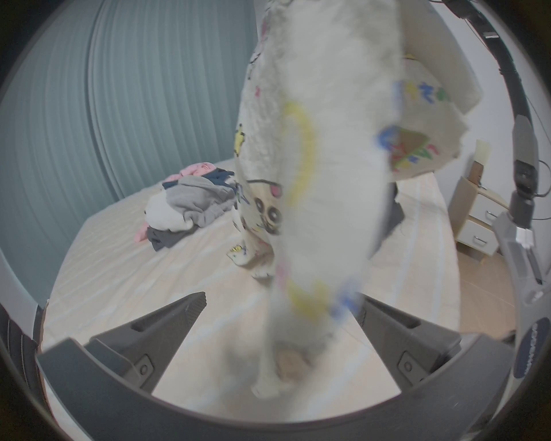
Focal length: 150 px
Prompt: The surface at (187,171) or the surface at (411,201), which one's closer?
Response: The surface at (411,201).

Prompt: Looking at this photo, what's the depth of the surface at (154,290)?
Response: 21.2 centimetres.

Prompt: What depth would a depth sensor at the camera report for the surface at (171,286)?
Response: 22.3 centimetres.

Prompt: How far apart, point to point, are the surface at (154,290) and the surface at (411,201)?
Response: 72.9 centimetres.

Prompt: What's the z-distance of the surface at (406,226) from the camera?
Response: 29.7 centimetres.

